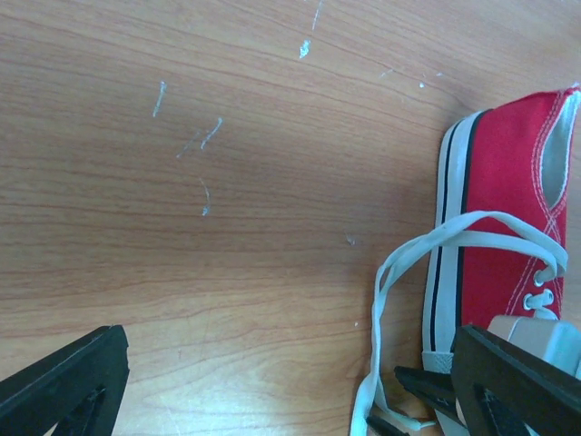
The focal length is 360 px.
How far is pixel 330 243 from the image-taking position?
21.1 centimetres

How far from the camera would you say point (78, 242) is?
0.152 metres

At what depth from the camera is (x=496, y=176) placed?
225mm

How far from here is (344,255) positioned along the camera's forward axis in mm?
215

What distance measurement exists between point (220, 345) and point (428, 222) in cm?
16.5

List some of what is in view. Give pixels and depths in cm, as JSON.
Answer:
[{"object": "red shoe", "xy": [499, 181], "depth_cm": 22.3}]

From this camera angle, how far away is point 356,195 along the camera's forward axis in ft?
0.735

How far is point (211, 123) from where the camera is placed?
186 mm

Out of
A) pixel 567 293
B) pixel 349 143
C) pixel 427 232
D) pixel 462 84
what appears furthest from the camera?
pixel 567 293

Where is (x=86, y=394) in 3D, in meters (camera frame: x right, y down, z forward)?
(-0.043, 0.038, 0.076)

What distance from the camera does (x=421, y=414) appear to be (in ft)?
0.747

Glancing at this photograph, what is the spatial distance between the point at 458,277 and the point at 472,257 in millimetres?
15

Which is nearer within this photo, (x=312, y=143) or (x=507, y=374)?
(x=507, y=374)

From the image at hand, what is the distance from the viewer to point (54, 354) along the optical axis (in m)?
0.075

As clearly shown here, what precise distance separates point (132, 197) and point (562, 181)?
25.0cm

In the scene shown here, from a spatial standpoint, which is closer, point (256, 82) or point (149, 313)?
point (149, 313)

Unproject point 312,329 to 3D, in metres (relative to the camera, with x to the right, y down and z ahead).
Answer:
(0.014, 0.061, 0.199)

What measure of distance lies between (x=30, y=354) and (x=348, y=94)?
21.6 cm
